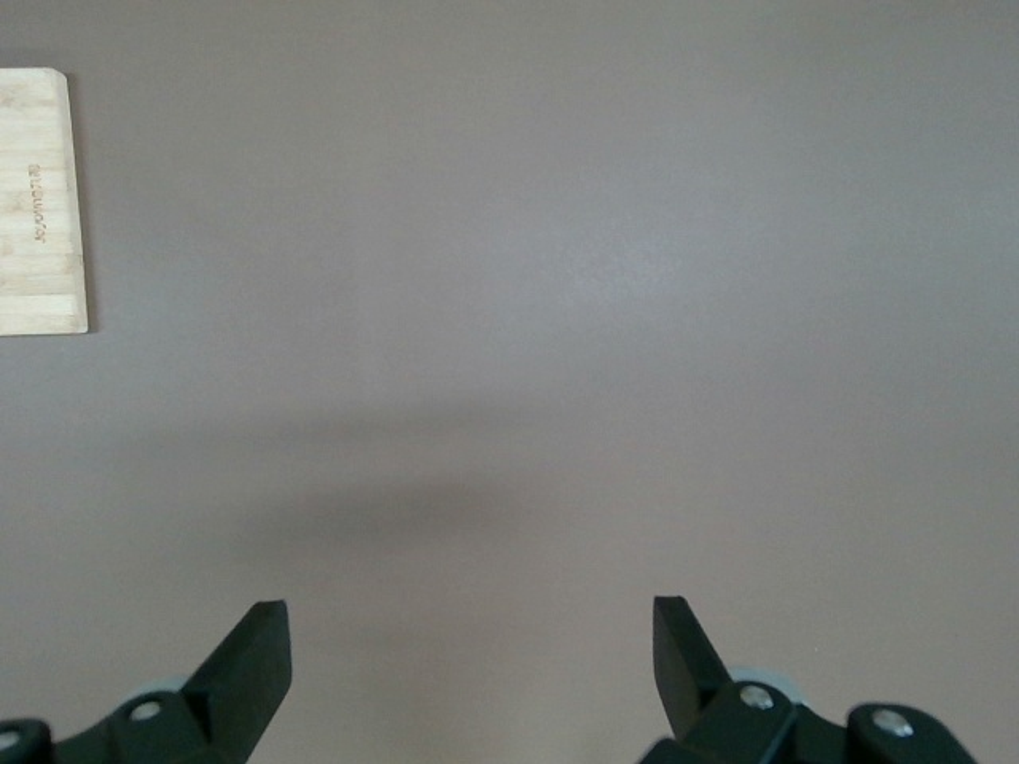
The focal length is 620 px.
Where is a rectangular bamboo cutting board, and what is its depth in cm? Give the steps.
Pixel: (40, 223)
Opposite edges: (43, 69), (43, 333)
Apparent size = 333 - 69 = 264 px
True size: about 24.2 cm
Depth = focal length * true size / apparent size = 620 * 24.2 / 264 = 56.8 cm
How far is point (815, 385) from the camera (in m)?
0.592
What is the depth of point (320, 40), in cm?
56.7
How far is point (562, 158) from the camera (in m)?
0.575
